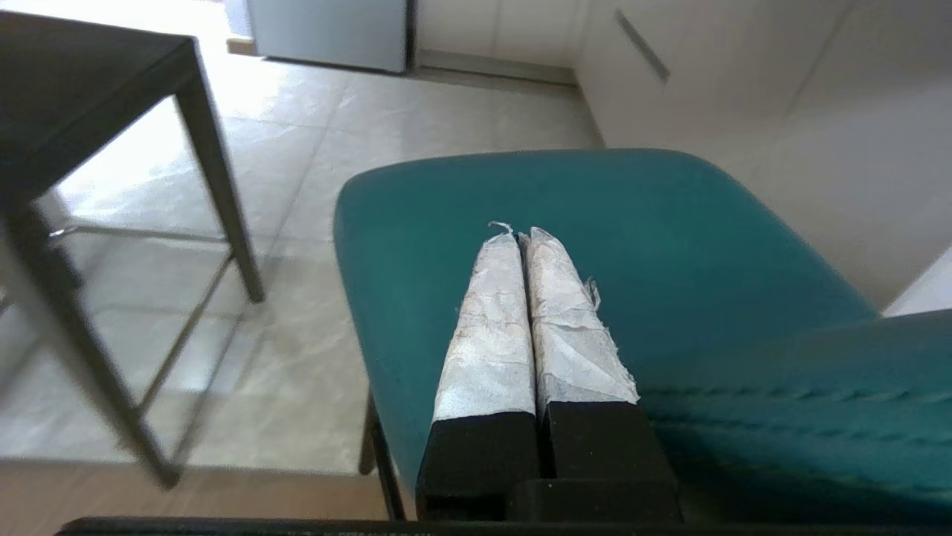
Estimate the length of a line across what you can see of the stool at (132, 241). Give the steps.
Physical span ≈ 58.3 cm
Opposite edges: (132, 30), (132, 447)
Span in the image = 447 − 30 = 417 px
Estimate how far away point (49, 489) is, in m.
0.765
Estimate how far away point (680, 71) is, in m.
1.154
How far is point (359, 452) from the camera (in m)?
0.887
